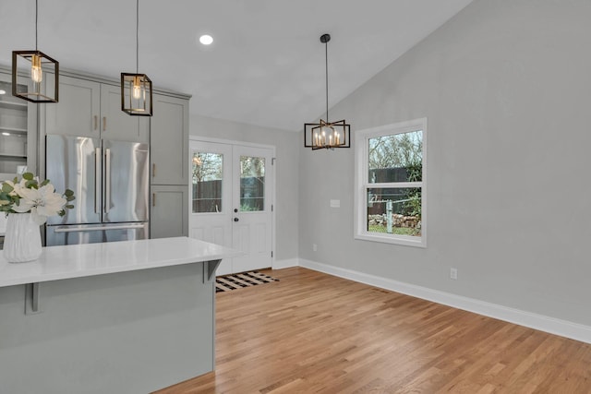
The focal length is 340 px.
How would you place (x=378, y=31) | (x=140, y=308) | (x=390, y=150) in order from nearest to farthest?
(x=140, y=308) < (x=378, y=31) < (x=390, y=150)

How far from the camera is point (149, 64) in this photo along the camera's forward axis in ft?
12.3

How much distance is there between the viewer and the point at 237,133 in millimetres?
5320

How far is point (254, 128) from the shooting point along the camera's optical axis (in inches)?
217

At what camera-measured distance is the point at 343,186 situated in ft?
17.2

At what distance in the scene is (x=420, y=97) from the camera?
4215 mm

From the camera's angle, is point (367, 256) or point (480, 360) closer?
point (480, 360)

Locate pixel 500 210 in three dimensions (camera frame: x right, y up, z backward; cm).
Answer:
(211, -14, -355)

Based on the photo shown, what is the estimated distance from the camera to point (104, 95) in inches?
147

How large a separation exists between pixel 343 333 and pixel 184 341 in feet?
4.82

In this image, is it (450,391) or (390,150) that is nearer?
(450,391)

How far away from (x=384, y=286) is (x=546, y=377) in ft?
7.47

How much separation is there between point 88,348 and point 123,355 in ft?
0.68

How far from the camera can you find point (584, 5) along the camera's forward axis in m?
3.02

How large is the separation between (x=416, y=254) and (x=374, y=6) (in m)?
2.87

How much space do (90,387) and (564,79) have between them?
438 centimetres

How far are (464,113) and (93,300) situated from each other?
3865mm

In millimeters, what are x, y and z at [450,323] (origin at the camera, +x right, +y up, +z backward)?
(1534, -1254, -3404)

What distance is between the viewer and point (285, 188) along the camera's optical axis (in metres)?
5.89

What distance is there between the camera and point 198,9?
3.22m

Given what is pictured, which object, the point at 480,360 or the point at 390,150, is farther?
the point at 390,150

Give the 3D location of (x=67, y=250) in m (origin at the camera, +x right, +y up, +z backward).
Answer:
(-1.48, -0.35, -2.24)

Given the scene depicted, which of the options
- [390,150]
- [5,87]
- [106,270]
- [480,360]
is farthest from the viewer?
[390,150]
